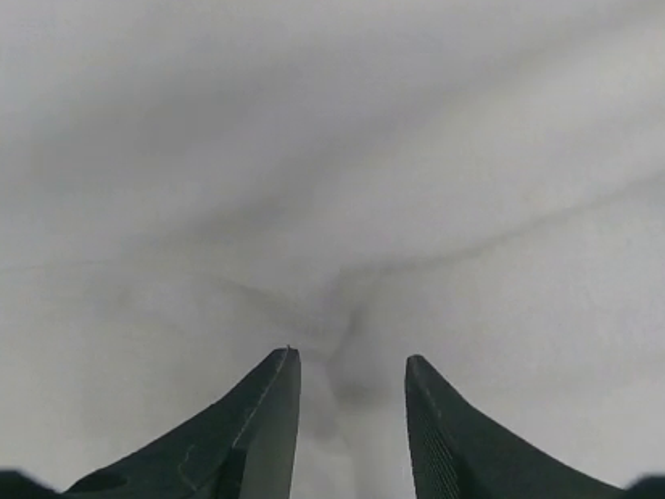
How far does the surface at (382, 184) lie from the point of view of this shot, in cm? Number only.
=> 16.3
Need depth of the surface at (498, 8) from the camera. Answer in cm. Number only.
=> 15.1
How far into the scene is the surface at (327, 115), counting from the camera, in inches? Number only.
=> 6.3
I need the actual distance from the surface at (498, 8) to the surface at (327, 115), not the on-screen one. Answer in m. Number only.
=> 0.047
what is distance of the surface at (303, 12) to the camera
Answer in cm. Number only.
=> 15.8
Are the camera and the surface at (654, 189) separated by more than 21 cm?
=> No
